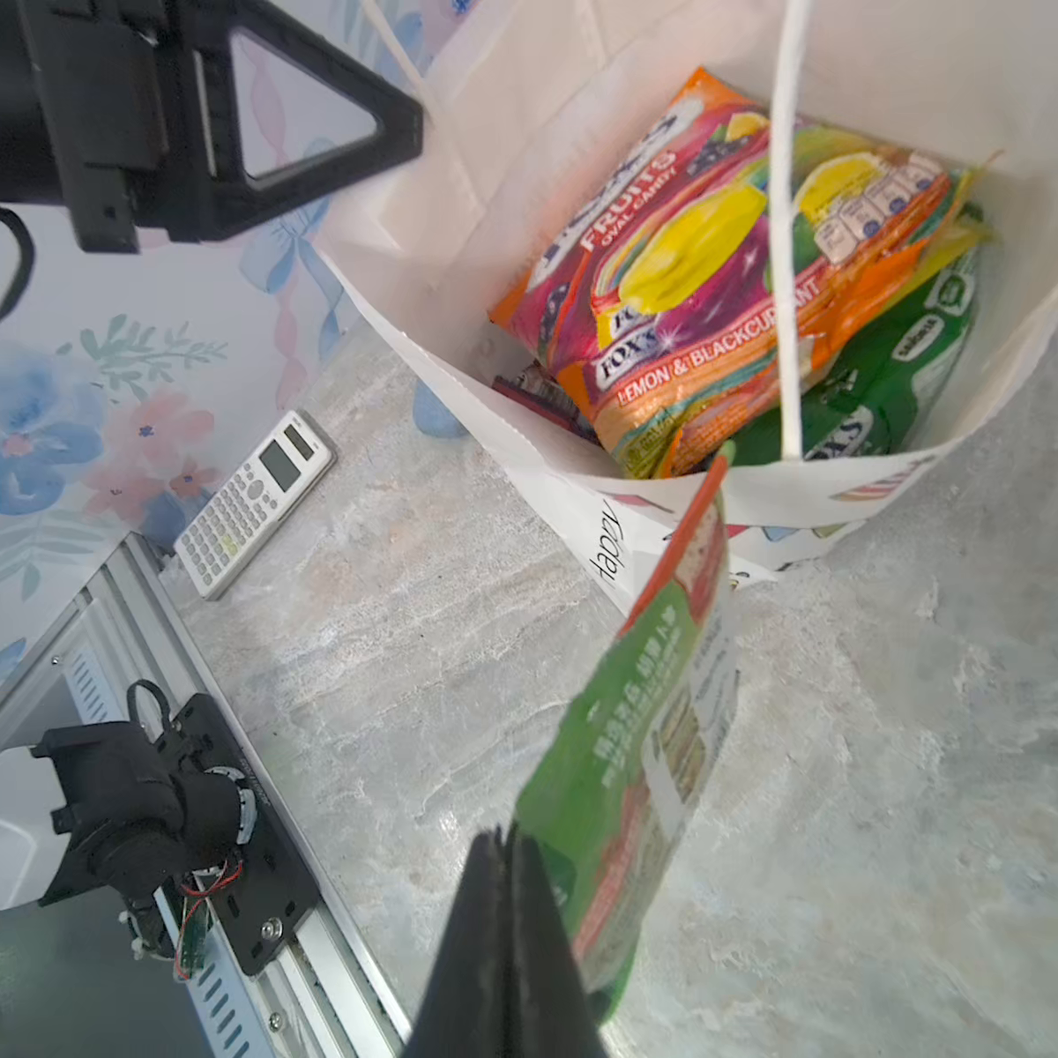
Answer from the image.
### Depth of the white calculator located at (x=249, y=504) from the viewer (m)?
0.545 m

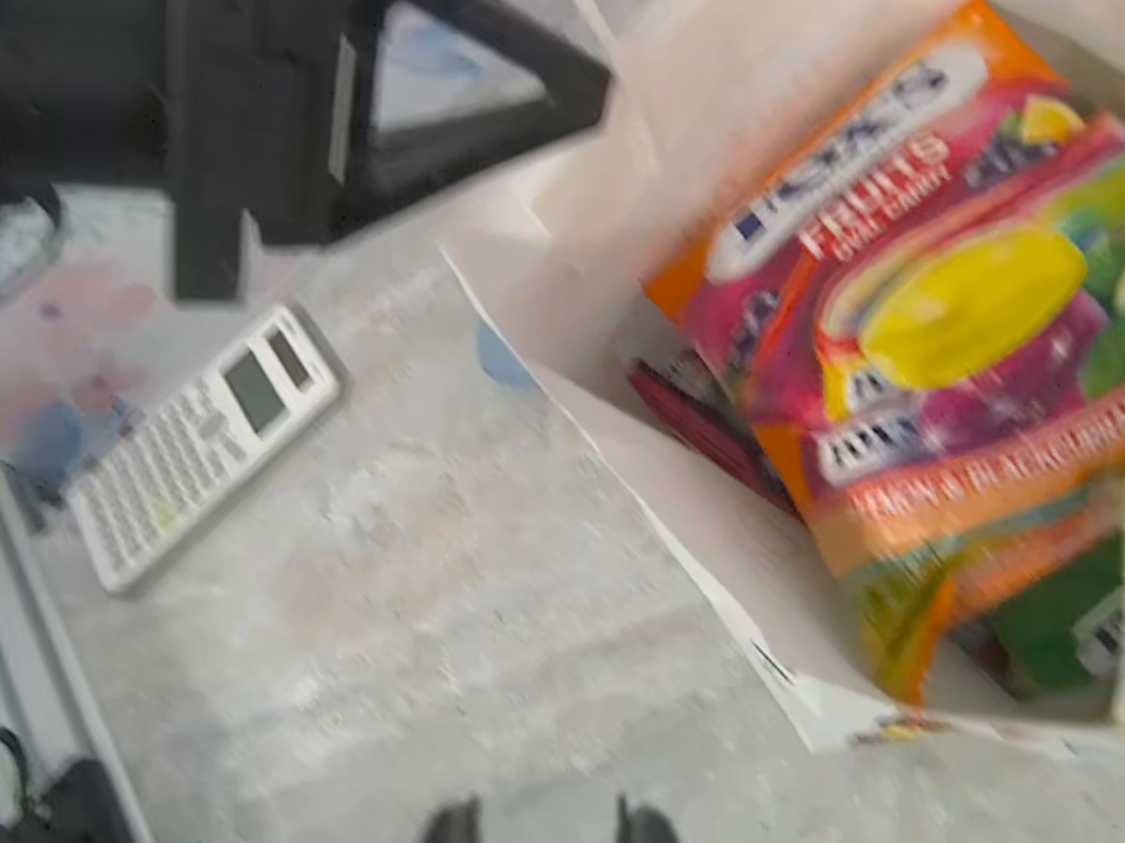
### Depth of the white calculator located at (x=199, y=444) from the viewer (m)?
0.582 m

